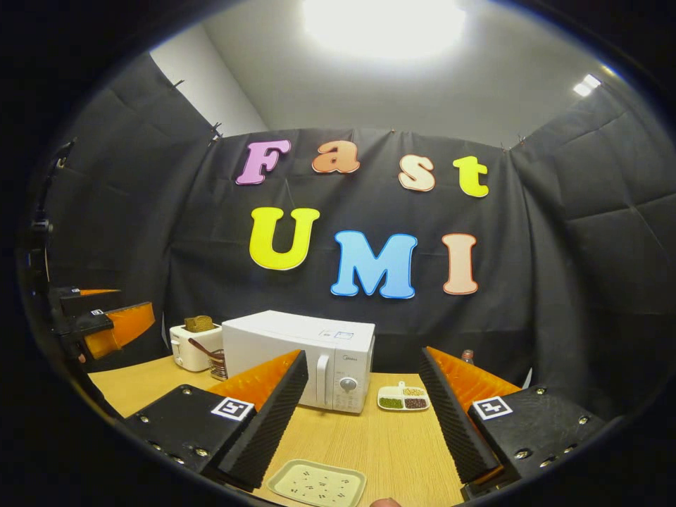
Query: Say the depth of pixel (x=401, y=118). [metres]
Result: 2.001 metres
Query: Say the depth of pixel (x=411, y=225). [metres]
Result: 0.933 metres
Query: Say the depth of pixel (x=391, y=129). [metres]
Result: 1.110 metres
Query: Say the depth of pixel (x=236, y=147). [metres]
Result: 1.200 metres
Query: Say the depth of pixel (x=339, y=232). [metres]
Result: 0.969 metres
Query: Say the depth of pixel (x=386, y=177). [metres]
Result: 1.008 metres
